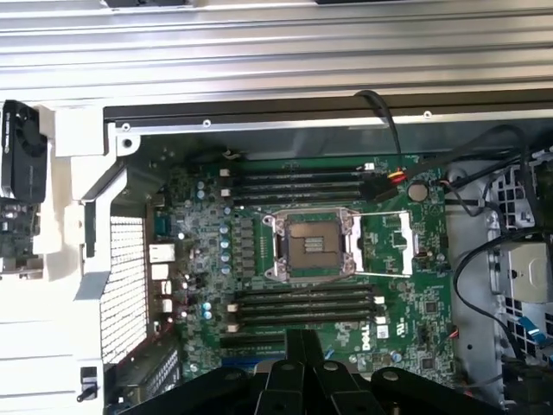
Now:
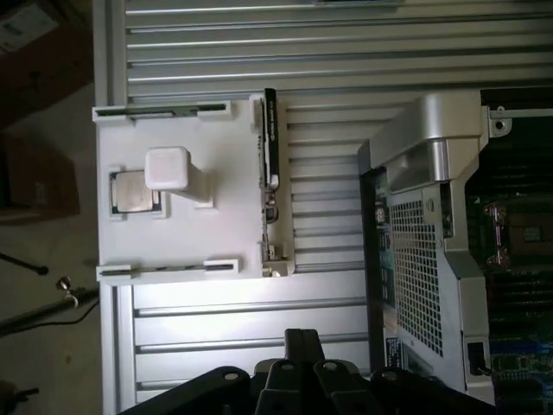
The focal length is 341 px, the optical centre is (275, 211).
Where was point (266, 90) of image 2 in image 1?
[4, 102]
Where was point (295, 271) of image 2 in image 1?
hidden
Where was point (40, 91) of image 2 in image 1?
out of view
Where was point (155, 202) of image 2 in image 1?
out of view
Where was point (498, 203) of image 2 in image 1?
[280, 213]
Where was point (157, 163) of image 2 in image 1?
out of view
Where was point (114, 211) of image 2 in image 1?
out of view
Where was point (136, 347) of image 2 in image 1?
out of view
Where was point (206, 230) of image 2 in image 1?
out of view
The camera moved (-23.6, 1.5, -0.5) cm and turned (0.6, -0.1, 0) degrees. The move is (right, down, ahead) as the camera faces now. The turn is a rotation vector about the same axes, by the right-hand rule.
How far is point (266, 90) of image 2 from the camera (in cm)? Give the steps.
In image 1: (4, 102)
Lens distortion: small
With the camera's turn undone = (4, 102) rotated by (-0.6, 0.1, 0) degrees = (6, 106)
Disparity in x = 6 - 266 = -260 px
Pixels from centre = 6 - 275 = -269 px
Depth = (focal length · move right - pixels from centre · move ahead) / disparity = (341 · (-23.6) - (-269) · (-0.5)) / (-260) = (-8047.6 - 134.5) / (-260) = -8182.1 / (-260) = 31.5 cm
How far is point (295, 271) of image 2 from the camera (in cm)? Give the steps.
In image 1: hidden, so can't triangulate
Depth by eye ≈ 38.0 cm
